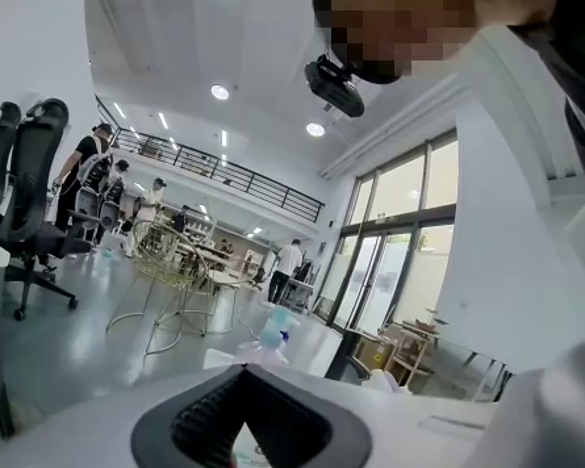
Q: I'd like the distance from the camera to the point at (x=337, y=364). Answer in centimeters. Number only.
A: 41.6
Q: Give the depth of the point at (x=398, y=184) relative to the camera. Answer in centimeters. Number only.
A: 458.9
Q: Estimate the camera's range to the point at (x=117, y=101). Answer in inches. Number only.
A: 196.2
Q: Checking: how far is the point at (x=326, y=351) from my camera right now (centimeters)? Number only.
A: 239.6
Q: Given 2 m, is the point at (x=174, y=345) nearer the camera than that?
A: yes
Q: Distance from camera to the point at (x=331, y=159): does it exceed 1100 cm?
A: no
